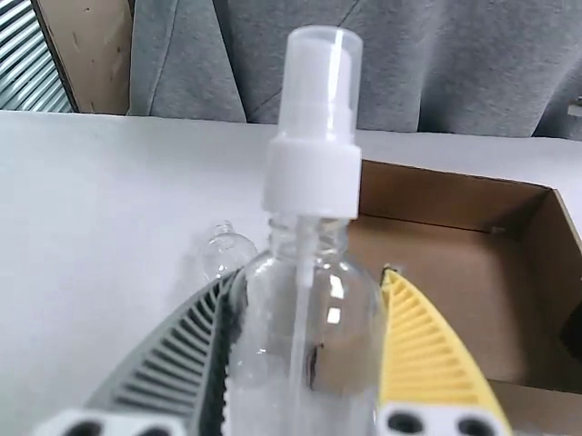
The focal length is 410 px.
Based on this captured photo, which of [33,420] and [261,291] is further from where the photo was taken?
[33,420]

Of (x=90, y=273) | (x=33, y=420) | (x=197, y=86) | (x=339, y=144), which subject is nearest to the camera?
(x=339, y=144)

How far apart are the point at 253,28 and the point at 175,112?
13.6 centimetres

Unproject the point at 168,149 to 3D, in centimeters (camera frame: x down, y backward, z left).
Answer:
(-7.2, -42.5, 12.8)

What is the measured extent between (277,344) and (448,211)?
0.276 metres

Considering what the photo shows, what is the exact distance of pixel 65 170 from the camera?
394 millimetres

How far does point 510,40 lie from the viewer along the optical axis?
1.202 feet

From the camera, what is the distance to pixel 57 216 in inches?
13.64

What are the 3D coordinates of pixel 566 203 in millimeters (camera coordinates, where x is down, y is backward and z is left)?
(-15, -385, -257)

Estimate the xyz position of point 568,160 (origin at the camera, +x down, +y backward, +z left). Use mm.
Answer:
(-63, -439, -295)

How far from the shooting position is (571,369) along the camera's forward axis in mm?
255

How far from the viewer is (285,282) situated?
10.0cm

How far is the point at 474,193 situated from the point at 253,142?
228 millimetres

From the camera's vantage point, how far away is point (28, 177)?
38.4 centimetres

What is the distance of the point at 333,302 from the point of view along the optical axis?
0.324 feet

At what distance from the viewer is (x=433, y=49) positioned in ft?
1.238

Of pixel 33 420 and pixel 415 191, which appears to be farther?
pixel 415 191

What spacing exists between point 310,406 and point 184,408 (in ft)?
0.104

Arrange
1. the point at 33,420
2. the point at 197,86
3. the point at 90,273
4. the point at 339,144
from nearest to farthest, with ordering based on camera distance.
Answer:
the point at 339,144 < the point at 33,420 < the point at 90,273 < the point at 197,86

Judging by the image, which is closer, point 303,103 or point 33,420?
point 303,103

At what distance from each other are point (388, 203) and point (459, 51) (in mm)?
164

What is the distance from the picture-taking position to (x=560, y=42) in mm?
364

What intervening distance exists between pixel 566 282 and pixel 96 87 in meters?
1.102
